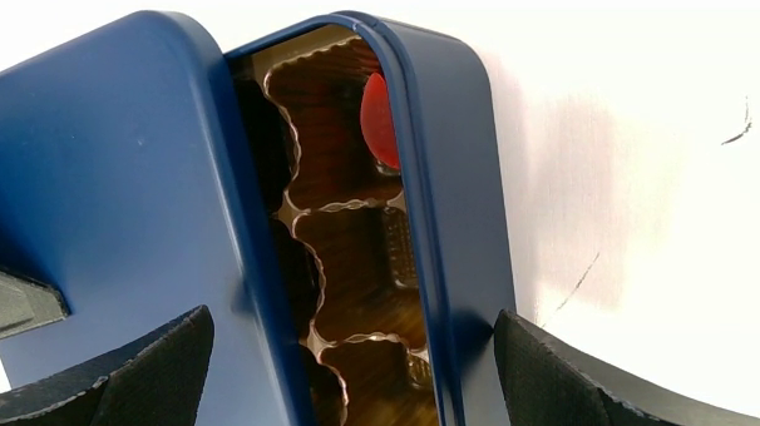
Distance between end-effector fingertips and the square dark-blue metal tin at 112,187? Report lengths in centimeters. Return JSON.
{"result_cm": 9.4}
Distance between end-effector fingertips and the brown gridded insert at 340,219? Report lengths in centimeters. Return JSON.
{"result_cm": 3.7}
